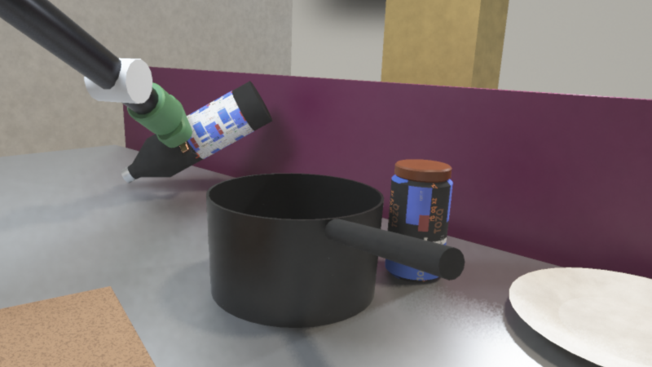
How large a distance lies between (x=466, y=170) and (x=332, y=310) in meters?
0.39

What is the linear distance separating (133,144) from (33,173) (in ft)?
1.31

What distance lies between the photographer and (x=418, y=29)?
7.074ft

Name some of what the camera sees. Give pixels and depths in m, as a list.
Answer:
- jar (419,208): 0.582 m
- bottle (205,134): 0.924 m
- pot (306,253): 0.473 m

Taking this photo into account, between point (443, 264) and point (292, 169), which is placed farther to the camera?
point (292, 169)

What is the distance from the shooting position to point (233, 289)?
50.3 centimetres

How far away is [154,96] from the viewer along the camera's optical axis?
31.07 inches

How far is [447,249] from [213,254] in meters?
0.29

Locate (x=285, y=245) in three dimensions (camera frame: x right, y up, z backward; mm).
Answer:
(-39, -60, -470)

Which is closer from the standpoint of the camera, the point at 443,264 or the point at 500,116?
the point at 443,264

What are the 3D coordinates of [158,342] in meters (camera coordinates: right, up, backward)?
(-0.157, -0.150, -0.456)

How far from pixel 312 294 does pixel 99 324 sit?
7.82 inches

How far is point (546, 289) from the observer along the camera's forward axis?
58.2 centimetres

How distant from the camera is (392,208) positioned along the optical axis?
0.61 meters

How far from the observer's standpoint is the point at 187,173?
1127 mm

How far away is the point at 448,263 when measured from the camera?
0.32m

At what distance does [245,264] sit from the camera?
0.49 metres
